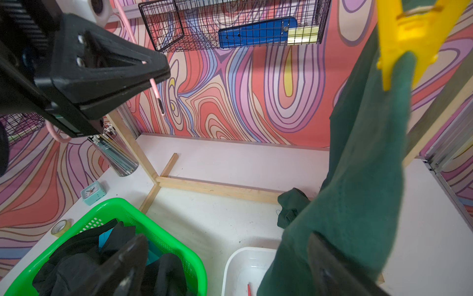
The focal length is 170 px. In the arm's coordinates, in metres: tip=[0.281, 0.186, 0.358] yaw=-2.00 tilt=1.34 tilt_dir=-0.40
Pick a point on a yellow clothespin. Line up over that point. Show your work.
Yellow clothespin: at (399, 43)
Spot straight below the gripper: below the picture
Offset right in the picture ≈ 0.073 m
Offset up in the picture ≈ 0.035 m
Picture right, in the arm's axes = (cos(yaw), sin(yaw)) = (cos(-2.00), sin(-2.00)) = (-0.416, -0.909)
Picture up, in the arm's axes = (-sin(yaw), cos(yaw)) = (0.909, -0.416)
Move = offset right × picture right + offset up × picture up = 0.073 × (-0.416, -0.909) + 0.035 × (0.909, -0.416) = (0.001, -0.081) m
New position = tip + move = (0.281, 0.186) + (0.001, -0.081) = (0.282, 0.105) m
Distance to move = √(0.001² + (-0.081)²) = 0.081 m
Lined up before the move (within 0.02 m)? 0.081 ≥ 0.02, so no
